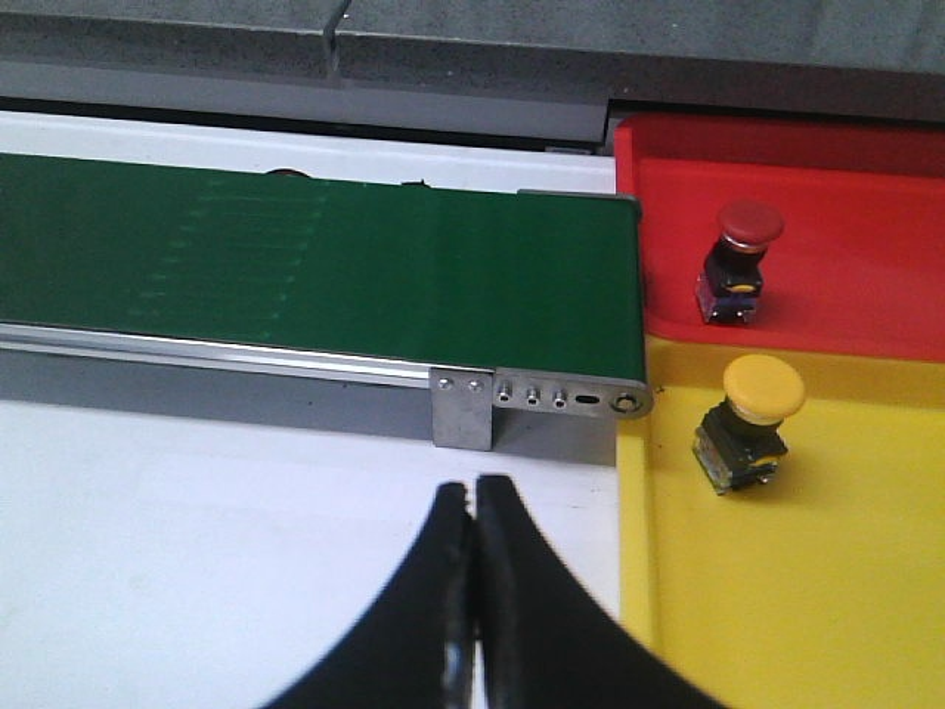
Nearer to the end effector: the yellow tray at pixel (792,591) or the red button at pixel (753,222)?
[A] the red button
[B] the yellow tray
-> B
Which side would I find the yellow button at pixel (762,384) on relative to my fingers, left or right?
[A] left
[B] right
-> B
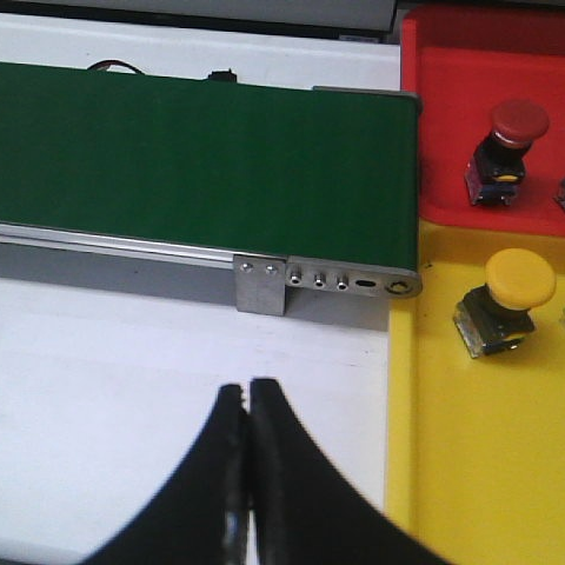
Nearer to the end effector: the yellow tray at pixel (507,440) or the red button at pixel (520,120)?
[A] the red button
[B] the yellow tray
-> B
Which side would I find the yellow button at pixel (520,277) on relative to my fingers, left or right?
[A] right
[B] left
-> A
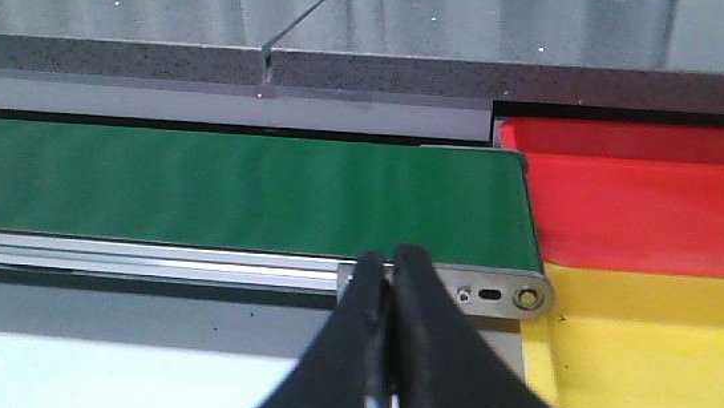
Which side would I find the yellow tray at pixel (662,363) on relative to my fingers, left or right?
[A] left
[B] right
-> B
